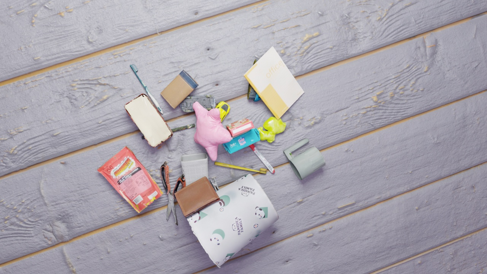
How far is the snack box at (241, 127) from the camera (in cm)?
115.6
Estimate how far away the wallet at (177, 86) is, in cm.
115.6
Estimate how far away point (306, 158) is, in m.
1.206
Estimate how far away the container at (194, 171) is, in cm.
119.1
